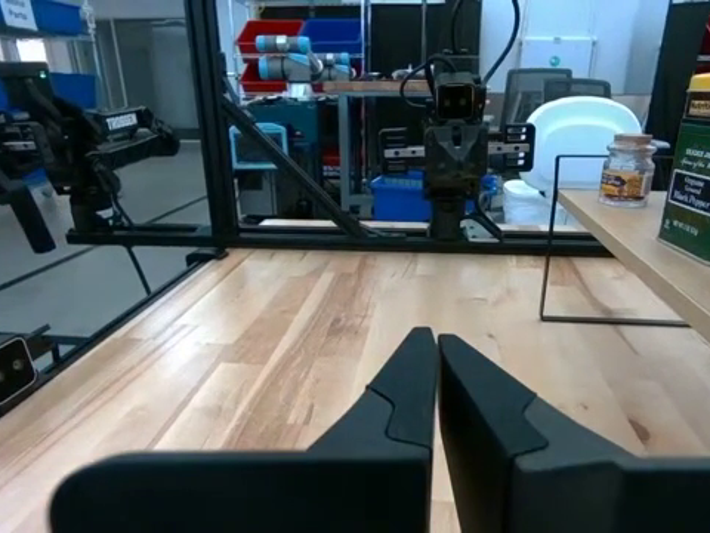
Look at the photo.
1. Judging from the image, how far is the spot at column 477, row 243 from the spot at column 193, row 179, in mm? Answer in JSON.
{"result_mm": 4548}
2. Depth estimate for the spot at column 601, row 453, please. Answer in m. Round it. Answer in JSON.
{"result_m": 0.05}
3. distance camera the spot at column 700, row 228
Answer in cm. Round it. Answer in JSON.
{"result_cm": 27}
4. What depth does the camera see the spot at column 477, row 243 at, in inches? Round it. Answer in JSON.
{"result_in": 29}
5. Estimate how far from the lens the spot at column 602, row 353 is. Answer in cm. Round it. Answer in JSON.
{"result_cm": 45}
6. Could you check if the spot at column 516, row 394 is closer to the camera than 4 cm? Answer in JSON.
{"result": false}
